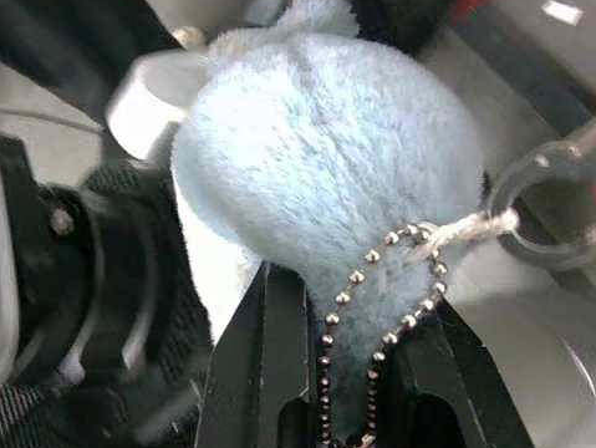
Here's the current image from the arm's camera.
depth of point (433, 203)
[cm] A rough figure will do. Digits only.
7
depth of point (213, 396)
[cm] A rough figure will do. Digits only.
6
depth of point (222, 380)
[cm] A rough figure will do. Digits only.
7
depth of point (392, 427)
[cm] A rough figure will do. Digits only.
7
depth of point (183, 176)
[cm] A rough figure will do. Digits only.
8
